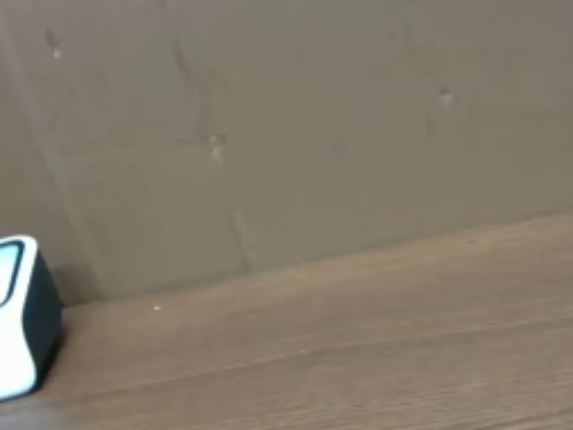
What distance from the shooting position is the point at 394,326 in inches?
19.74

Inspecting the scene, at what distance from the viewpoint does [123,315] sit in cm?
64.7

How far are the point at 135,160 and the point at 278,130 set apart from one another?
12.8 centimetres

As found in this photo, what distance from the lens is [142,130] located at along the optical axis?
631 mm

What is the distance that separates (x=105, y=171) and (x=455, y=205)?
0.300 metres

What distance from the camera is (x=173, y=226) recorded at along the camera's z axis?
0.659 metres

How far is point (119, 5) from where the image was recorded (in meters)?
0.595

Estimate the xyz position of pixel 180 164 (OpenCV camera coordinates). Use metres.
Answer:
(-0.089, -0.041, 0.636)

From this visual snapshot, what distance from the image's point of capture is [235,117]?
2.012 feet

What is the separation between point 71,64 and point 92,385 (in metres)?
0.260

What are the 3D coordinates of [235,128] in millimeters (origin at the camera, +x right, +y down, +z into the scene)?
(-41, -69, 617)

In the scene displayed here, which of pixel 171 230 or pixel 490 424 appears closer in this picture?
pixel 490 424

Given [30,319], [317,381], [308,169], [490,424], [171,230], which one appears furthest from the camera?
[171,230]

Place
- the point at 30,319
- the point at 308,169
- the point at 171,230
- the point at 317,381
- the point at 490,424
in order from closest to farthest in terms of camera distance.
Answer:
1. the point at 490,424
2. the point at 317,381
3. the point at 30,319
4. the point at 308,169
5. the point at 171,230

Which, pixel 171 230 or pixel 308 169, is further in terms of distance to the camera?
pixel 171 230

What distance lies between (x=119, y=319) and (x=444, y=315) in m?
0.293

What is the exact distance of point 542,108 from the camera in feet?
1.878

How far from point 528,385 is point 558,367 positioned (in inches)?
0.90

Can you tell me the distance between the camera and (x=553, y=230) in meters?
0.571

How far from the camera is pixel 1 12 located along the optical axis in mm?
612

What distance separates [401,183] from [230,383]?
0.227 m

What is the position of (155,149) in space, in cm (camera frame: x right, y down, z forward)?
(-10.9, -5.4, 63.5)
